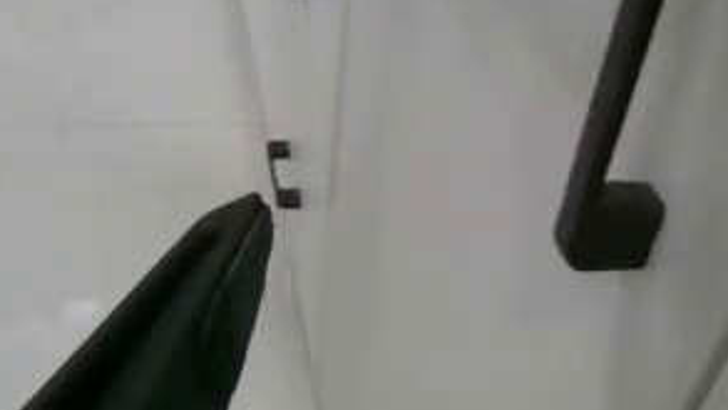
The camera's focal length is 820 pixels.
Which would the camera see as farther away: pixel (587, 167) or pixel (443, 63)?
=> pixel (443, 63)
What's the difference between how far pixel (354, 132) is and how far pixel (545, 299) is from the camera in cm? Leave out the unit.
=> 30.3
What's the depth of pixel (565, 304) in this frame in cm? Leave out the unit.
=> 22.6
